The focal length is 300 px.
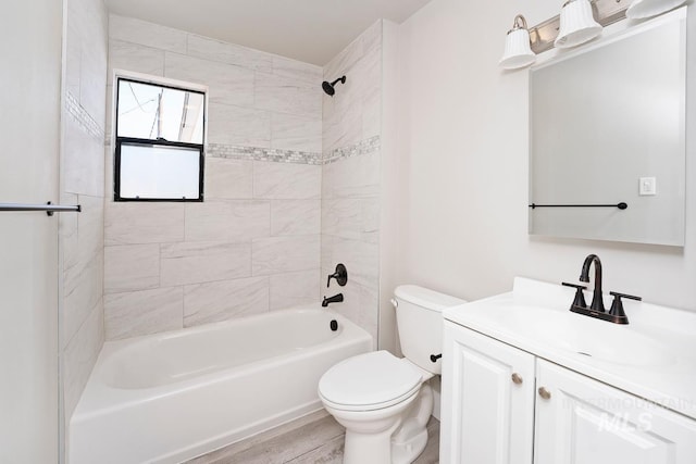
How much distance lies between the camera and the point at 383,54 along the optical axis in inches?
78.3

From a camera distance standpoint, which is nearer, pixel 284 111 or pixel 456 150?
pixel 456 150

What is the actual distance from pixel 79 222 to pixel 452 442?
6.05 feet

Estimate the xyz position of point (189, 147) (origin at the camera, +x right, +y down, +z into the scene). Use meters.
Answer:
(-1.16, -0.62, 2.22)

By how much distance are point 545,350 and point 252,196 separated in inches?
83.9

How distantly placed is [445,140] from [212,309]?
201cm

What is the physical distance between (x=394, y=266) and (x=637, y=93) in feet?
4.69

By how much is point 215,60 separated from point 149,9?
454 mm

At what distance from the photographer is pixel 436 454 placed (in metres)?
1.61

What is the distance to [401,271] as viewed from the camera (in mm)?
2082

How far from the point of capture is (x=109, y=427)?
133 cm

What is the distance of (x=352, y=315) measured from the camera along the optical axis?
89.7 inches

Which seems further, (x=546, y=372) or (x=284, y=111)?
(x=284, y=111)

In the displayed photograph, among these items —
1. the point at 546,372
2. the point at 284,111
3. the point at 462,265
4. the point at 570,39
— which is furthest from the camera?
the point at 284,111

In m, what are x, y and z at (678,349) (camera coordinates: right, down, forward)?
(0.93, 0.33, 0.85)

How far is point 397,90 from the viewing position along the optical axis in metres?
2.03

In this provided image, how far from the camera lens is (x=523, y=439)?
89 centimetres

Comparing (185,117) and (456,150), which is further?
(185,117)

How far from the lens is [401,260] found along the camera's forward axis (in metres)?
2.08

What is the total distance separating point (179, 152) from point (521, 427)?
97.1 inches

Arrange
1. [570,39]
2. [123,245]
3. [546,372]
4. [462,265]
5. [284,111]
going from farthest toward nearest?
[284,111] > [123,245] > [462,265] > [570,39] > [546,372]

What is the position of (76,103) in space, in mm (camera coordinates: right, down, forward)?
(-1193, -564, 1326)

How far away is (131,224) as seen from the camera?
201 cm
